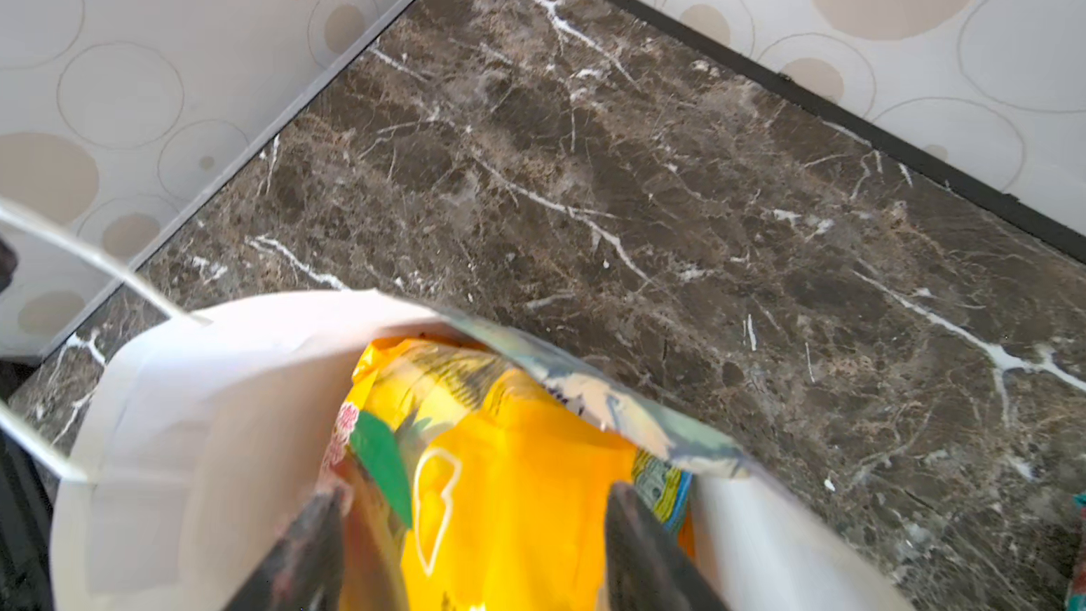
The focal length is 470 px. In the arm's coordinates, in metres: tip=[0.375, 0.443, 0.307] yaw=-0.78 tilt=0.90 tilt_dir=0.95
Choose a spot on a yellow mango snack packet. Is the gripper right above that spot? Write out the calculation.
Yellow mango snack packet: pixel (490, 471)
Where the gripper would land: (506, 497)
Error right in the picture ≈ -0.006 m
Error up in the picture ≈ 0.007 m
Picture right, in the arm's axes = (cos(yaw), sin(yaw)) = (cos(-0.78), sin(-0.78)) = (0.711, -0.703)
Picture up, in the arm's axes = (-sin(yaw), cos(yaw)) = (0.703, 0.711)
Move = error right × picture right + error up × picture up = -0.006 × (0.711, -0.703) + 0.007 × (0.703, 0.711) = (0.001, 0.009) m
New position = tip + move = (0.375, 0.443) + (0.001, 0.009) = (0.376, 0.452) m
Length of the move = √(0.001² + 0.009²) = 0.009 m
Lined up (within 0.02 m)? 0.009 < 0.02, so yes
